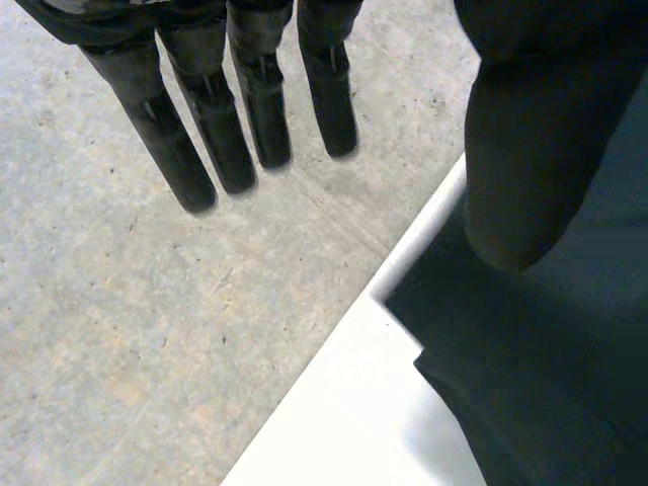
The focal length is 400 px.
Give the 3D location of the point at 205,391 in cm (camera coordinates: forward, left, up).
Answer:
(45.1, 13.7, -16.5)

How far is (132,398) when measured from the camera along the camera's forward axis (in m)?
0.43

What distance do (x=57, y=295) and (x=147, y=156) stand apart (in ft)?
0.58

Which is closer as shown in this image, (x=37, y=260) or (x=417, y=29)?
(x=37, y=260)

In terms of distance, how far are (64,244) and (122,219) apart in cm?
6.3

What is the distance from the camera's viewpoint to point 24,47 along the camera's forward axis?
1.396 feet

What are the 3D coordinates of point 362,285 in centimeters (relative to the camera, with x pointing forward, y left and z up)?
(50.6, -4.8, -4.9)

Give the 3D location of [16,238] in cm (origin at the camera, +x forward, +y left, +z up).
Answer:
(41.3, 32.3, 0.8)

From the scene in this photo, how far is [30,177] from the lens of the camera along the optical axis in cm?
42.0

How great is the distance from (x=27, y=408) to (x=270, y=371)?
25.2 cm

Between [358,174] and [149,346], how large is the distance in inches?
12.75

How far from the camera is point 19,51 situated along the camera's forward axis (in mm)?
424

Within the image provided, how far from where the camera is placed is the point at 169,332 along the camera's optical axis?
0.45 m

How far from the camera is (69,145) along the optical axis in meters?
0.43

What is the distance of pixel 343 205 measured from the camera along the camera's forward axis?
508 millimetres

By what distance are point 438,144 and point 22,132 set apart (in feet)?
1.63

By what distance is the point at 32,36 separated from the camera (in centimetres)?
42.8

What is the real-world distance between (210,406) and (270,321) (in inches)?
4.60

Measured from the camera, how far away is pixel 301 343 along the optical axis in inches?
18.94
